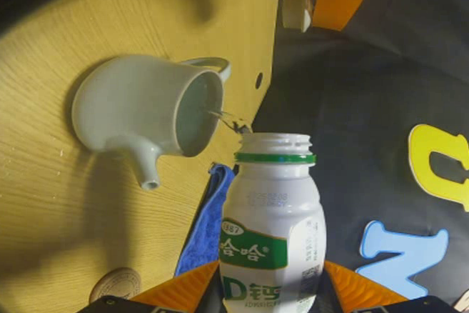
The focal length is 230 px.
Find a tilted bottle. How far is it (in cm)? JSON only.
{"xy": [273, 240], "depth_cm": 9.7}
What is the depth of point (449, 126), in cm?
56.1
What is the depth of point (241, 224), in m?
0.100
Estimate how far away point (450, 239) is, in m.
0.448
